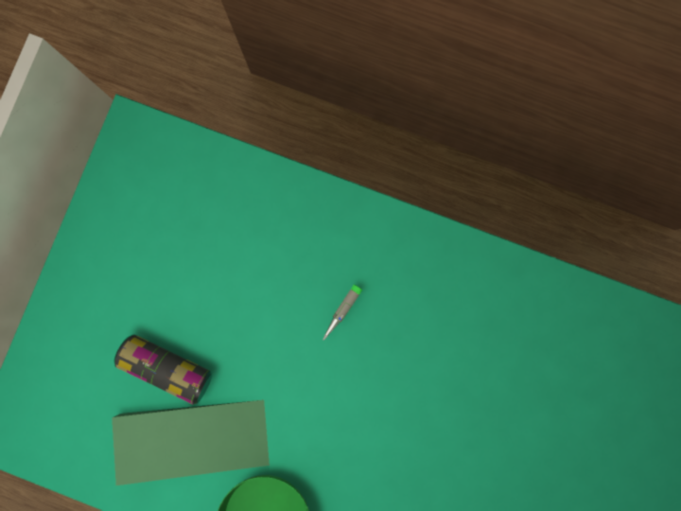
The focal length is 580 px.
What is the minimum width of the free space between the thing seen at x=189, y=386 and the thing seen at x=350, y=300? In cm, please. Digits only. 17.1
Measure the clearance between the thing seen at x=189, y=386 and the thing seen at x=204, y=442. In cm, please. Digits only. 0.9
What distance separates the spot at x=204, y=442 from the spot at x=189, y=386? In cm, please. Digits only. 9.7
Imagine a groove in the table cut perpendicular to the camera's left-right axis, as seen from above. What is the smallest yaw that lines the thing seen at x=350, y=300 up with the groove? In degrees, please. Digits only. 37
